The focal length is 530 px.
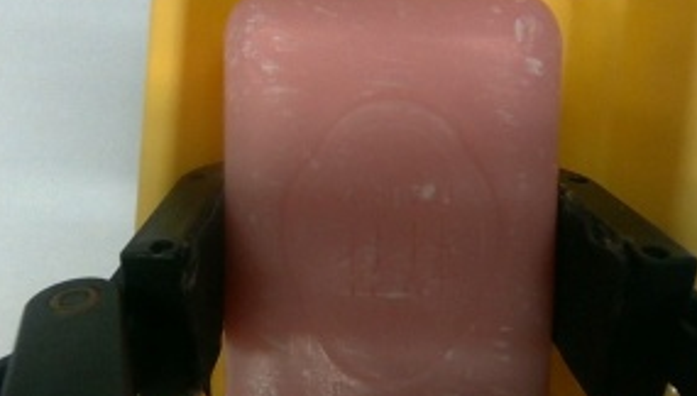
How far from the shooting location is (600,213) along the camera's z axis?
0.073 m

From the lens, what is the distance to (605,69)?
10.0 cm

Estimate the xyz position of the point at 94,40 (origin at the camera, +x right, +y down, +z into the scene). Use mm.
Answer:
(-61, -38, 123)

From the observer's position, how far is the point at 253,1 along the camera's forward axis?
0.229 ft

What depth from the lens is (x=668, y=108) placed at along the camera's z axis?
0.281 ft

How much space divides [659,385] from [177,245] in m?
0.064

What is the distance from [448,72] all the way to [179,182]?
1.72 inches

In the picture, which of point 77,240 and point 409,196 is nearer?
point 409,196

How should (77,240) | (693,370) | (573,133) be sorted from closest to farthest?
(693,370) → (573,133) → (77,240)

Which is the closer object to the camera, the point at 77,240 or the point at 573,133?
the point at 573,133

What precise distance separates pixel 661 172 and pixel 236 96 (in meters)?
0.069

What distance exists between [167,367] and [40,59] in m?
0.095

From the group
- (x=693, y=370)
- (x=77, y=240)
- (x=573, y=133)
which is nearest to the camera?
(x=693, y=370)

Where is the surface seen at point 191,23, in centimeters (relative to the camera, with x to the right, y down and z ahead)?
(-2.7, -3.0, 8.8)

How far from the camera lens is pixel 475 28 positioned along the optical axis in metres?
0.067

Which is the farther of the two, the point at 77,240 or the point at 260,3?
the point at 77,240

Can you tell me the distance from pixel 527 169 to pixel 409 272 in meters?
0.020

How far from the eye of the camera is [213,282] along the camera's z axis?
0.239 ft

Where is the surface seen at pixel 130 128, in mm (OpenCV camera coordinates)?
(-52, -17, 125)

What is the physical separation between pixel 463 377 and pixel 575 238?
0.024 meters

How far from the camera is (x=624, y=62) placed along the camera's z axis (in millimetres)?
96

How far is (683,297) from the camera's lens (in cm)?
6.6

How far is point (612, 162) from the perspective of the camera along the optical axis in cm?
9.5
